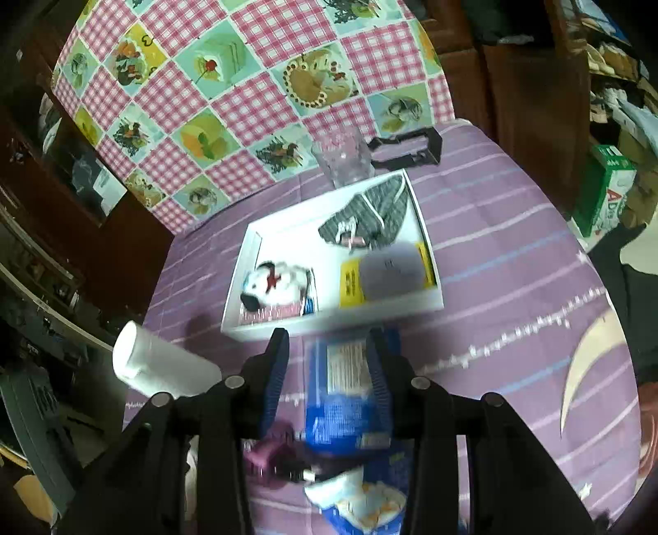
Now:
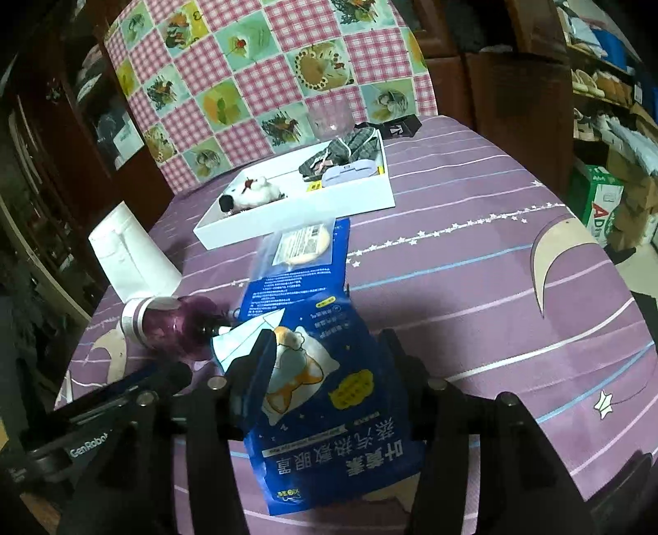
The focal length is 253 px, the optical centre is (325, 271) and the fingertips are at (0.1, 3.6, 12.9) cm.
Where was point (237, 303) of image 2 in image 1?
[299, 424]
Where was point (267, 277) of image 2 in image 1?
[326, 405]
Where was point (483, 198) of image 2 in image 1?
[531, 290]
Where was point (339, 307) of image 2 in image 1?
[409, 462]
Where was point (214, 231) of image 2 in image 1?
[244, 331]
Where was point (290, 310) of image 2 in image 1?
[368, 467]
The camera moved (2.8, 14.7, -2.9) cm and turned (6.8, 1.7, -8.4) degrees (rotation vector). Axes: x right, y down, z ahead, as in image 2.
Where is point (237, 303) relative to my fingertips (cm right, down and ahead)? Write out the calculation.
Match in image 1: (299, 424)
Lens distortion: too large to triangulate
Depth ≈ 23.7 cm
Right of the camera ≈ -8.7 cm
Down from the camera ≈ 3.1 cm
Offset = (right, down, depth) − fingertips = (-8.7, 3.1, 23.7) − (0.1, 3.6, 12.9) = (-8.8, -0.5, 10.8) cm
Would closing now pinch that exact spot? no
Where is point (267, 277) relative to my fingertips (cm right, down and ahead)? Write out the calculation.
Match in image 1: (326, 405)
Lens distortion: too large to triangulate
Depth ≈ 23.6 cm
Right of the camera = (x − centre x) × depth ÷ focal length = (267 − 325) × 23.6 ÷ 253 = -5.4 cm
Down from the camera = (y − centre y) × depth ÷ focal length = (277 − 271) × 23.6 ÷ 253 = 0.6 cm
Offset = (right, down, depth) − fingertips = (-5.4, 0.6, 23.6) − (0.1, 3.6, 12.9) = (-5.5, -3.0, 10.7) cm
Would closing now pinch that exact spot? no
